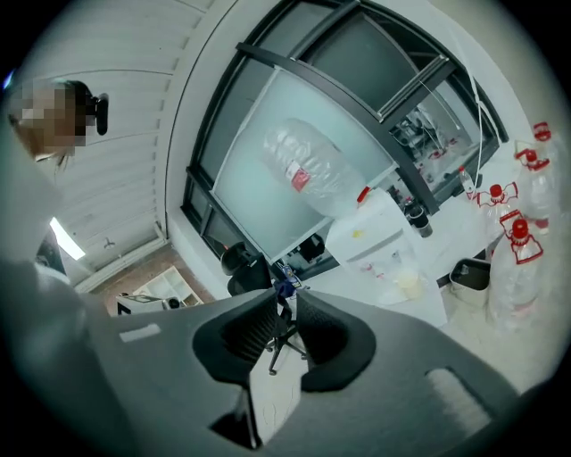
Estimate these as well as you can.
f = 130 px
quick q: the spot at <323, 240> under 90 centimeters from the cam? no
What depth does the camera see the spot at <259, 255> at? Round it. 112 centimeters
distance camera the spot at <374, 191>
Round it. 49 centimeters
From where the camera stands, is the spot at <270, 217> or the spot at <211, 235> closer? the spot at <270, 217>
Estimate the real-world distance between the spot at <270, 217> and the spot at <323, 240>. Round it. 60 centimeters
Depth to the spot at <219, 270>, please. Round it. 210 centimeters
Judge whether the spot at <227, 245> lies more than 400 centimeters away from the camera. no
